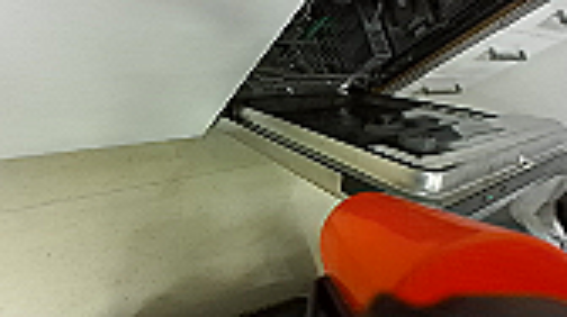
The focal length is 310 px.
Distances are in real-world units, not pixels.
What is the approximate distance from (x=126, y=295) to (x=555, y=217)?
1.063 metres

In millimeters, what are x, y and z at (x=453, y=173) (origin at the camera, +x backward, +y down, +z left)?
(-370, 18, -206)

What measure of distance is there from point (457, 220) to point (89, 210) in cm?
91.8

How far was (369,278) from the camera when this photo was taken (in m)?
0.100

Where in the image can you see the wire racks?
(356, 35)

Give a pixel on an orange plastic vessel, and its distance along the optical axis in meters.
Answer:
(440,254), 0.084 meters

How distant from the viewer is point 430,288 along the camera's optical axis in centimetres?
8.0

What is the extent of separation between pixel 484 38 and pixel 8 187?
4.272ft

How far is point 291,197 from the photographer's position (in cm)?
113.6

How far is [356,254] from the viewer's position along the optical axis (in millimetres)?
113

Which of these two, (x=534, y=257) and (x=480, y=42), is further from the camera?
(x=480, y=42)

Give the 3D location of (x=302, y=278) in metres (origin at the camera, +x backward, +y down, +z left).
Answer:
(-1.061, 0.415, -0.065)

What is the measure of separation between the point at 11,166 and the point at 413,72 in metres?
1.131

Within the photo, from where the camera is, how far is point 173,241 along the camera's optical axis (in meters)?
0.892

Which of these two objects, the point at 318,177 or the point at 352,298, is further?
the point at 318,177

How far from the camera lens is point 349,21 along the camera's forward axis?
3.379ft

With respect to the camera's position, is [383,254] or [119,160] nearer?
[383,254]

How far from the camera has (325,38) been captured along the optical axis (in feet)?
3.573

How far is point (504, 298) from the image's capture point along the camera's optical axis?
0.071 m
